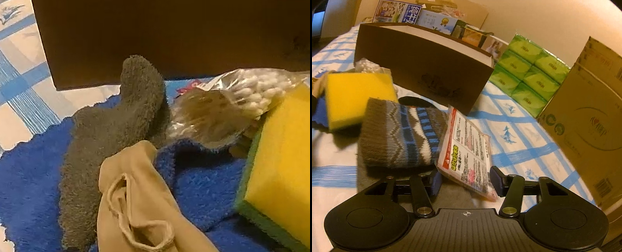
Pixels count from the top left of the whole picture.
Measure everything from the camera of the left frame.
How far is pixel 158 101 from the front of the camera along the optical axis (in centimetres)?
24.5

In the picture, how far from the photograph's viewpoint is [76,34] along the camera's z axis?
27.1cm

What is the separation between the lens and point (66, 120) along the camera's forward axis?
0.917 ft

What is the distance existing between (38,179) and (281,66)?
0.235 m

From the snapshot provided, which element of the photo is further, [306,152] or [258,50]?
[258,50]

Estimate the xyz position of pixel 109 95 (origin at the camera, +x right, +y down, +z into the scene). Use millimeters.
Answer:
(-40, -27, 303)

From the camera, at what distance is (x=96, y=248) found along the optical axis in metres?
0.179

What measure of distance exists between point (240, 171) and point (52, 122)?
16.2 cm

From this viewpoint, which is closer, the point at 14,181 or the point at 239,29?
the point at 14,181

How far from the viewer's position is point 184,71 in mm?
308

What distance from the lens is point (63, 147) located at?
25.7cm

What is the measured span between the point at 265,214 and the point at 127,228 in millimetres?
67

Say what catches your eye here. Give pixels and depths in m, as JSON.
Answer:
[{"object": "open brown box", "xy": [220, 27], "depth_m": 0.275}, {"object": "beige stocking", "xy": [151, 245], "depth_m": 0.154}, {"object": "yellow sponge", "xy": [303, 176], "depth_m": 0.156}, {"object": "grey fuzzy sock", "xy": [113, 133], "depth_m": 0.233}, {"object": "blue cloth", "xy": [210, 189], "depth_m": 0.197}]

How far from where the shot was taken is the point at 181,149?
8.04 inches

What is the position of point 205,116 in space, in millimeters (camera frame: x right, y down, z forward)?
(29, -5, 202)

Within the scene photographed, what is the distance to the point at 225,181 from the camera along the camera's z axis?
0.655ft

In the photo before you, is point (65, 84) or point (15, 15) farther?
point (15, 15)

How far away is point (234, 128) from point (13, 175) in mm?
161
